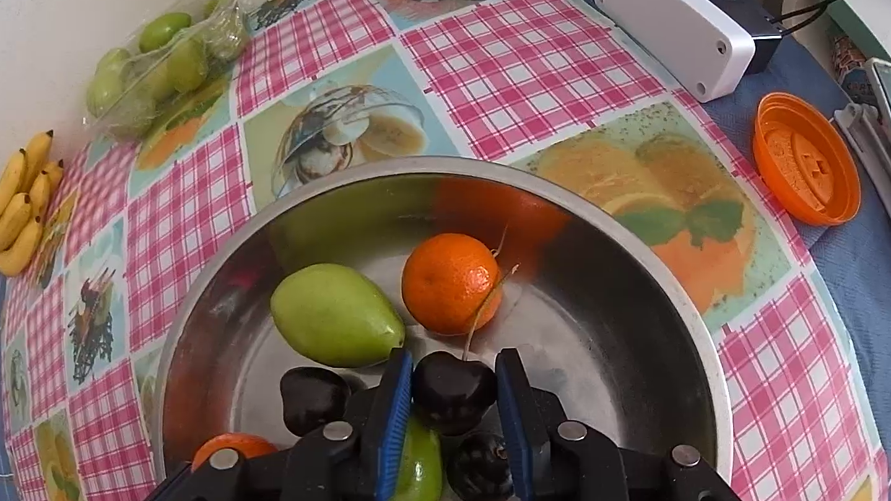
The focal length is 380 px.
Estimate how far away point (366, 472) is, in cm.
7.0
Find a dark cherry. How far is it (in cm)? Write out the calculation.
Pixel: (452, 391)
Edges: (415, 367), (484, 413)
Apparent span = sqrt((484 - 415)**2 + (413 - 367)**2) = 83 px
True span ~ 2.6 cm
Depth = focal length * true span / apparent span = 380 * 2.6 / 83 = 11.9 cm
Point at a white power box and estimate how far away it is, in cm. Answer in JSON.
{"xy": [672, 21], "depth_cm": 16.1}
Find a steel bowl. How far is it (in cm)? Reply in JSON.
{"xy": [659, 293], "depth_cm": 11.4}
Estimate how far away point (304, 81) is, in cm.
22.4
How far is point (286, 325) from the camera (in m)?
0.132
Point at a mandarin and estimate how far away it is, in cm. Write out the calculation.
Pixel: (448, 282)
Edges: (447, 335), (456, 234)
Apparent span = sqrt((456 - 447)**2 + (335 - 234)**2) = 101 px
True span ~ 3.6 cm
Depth = focal length * true span / apparent span = 380 * 3.6 / 101 = 13.5 cm
